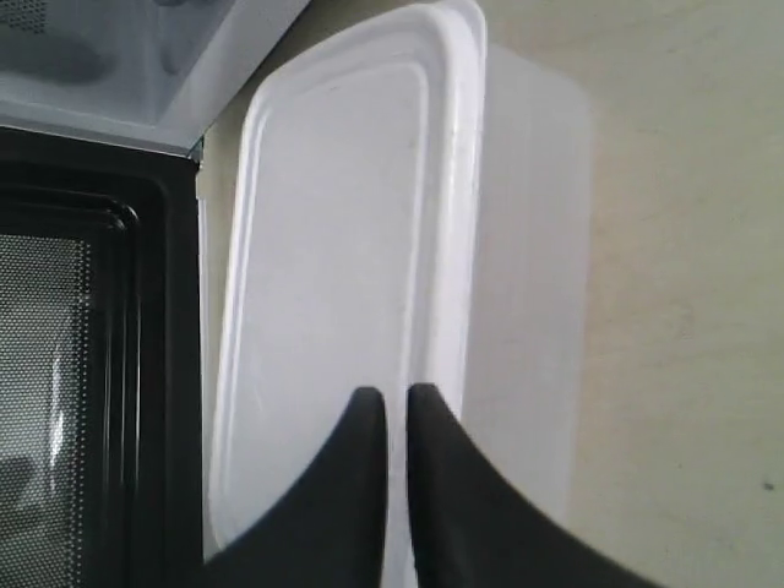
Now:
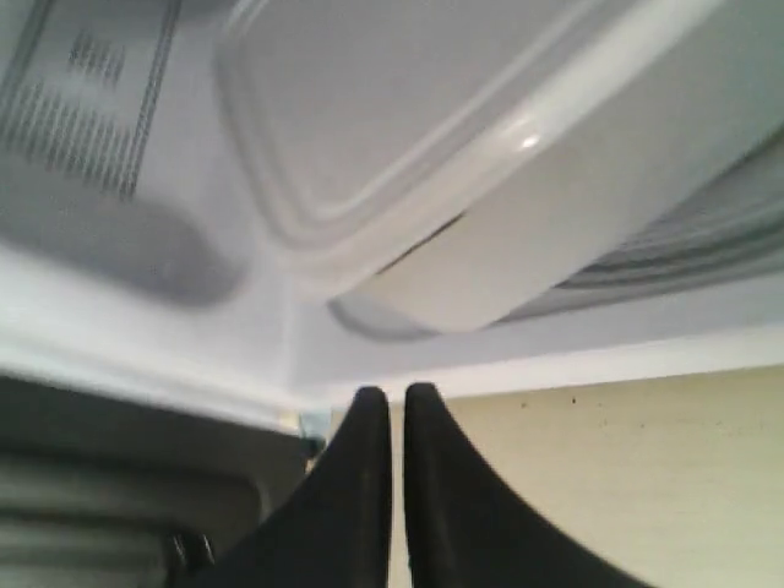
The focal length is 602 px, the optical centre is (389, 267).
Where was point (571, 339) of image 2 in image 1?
[224, 27]
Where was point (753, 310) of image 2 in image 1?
out of view
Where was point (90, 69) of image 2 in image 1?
out of view
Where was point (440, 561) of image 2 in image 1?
on the gripper
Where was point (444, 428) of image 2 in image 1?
on the gripper
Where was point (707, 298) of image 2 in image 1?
out of view
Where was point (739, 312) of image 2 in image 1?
out of view
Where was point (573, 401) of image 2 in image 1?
hidden
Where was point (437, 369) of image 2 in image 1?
[197, 77]
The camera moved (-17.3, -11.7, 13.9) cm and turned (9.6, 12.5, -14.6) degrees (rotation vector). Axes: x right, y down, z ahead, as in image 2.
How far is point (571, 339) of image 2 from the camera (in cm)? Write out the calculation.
In image 1: (224, 27)
Lens distortion: small
Without the rotation = (224, 27) rotated by (-9.6, -12.5, 14.6) degrees = (144, 73)
Disparity in x = 144 - 571 = -427 px
Pixels from centre = 144 - 389 = -245 px
Depth = (focal length * move right - pixels from centre * move ahead) / disparity = (602 * (-17.3) - (-245) * 13.9) / (-427) = (-10414.6 - (-3405.5)) / (-427) = -7009.1 / (-427) = 16.4 cm
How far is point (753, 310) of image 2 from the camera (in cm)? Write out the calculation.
In image 1: out of view, so can't triangulate
Estimated depth ~ 14.6 cm
